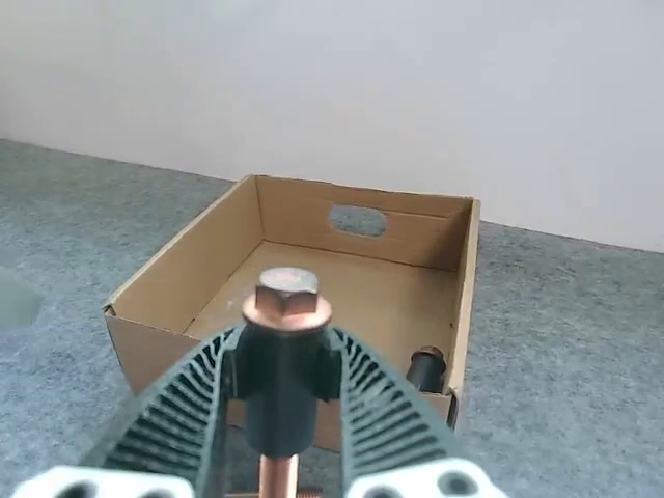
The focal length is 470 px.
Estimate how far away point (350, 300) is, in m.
0.34
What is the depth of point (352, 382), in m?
0.10
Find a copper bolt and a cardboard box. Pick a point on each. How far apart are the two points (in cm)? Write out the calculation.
Copper bolt: at (277, 482), depth ≈ 12.6 cm
Cardboard box: at (397, 285), depth ≈ 35.8 cm
Difference across the image ≈ 7.1 cm
Depth difference = 35.8 - 12.6 = 23.2 cm
Distance = √(difference across the image² + depth difference²) = √(7.1² + 23.2²) = 24.3 cm
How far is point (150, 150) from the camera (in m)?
0.56
